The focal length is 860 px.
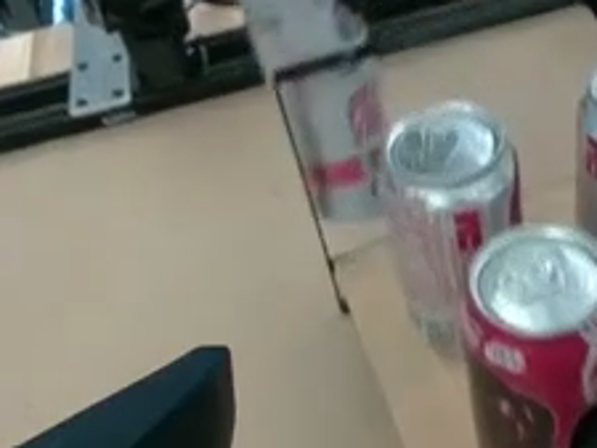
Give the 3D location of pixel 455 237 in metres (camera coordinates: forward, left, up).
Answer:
(0.361, -0.067, -0.006)

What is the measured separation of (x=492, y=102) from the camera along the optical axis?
2.185ft

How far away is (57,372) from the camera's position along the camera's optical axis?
58.1 centimetres

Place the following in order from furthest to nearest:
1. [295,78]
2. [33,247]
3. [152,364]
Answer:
[33,247], [152,364], [295,78]

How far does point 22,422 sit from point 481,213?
34.3cm

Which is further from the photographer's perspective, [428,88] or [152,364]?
[428,88]

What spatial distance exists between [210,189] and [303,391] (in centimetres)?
21.1

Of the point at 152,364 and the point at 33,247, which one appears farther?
the point at 33,247

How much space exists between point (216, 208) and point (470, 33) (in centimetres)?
27.6

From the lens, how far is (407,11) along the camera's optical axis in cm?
78.2

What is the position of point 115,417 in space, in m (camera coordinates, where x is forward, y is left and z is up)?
(0.086, 0.017, -0.019)

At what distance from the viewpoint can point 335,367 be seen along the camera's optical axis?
53.4cm

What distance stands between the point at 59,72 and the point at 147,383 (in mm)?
747

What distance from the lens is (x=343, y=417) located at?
1.659ft

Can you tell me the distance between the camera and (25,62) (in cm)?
84.5

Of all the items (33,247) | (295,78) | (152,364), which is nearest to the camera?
(295,78)

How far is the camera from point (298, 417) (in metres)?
0.51

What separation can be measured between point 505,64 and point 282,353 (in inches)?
12.58

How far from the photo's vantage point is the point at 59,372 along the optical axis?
0.58 metres

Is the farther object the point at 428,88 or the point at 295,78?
the point at 428,88

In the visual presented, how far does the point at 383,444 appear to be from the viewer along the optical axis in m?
0.49

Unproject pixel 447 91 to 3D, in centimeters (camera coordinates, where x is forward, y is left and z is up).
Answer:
(69.1, -12.2, 10.8)

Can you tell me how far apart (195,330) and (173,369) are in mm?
485
